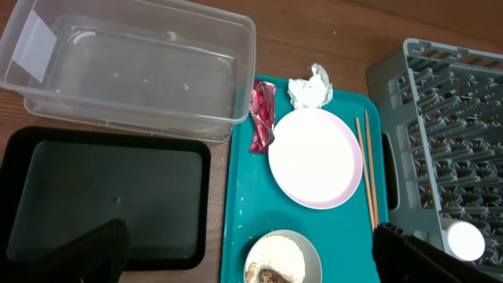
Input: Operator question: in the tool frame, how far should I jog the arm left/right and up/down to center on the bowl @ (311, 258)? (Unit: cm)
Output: 9.4 cm right; 26.8 cm down
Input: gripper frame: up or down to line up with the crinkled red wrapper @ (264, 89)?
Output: down
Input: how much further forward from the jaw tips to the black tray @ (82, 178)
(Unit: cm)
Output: about 24.5 cm
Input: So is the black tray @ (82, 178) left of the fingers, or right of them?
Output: left
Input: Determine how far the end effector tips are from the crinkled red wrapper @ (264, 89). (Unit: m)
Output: about 0.394 m
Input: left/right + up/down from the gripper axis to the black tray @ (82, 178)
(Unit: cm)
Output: 25.3 cm left; 14.3 cm down
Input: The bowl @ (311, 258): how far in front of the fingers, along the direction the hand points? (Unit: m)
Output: about 0.209 m
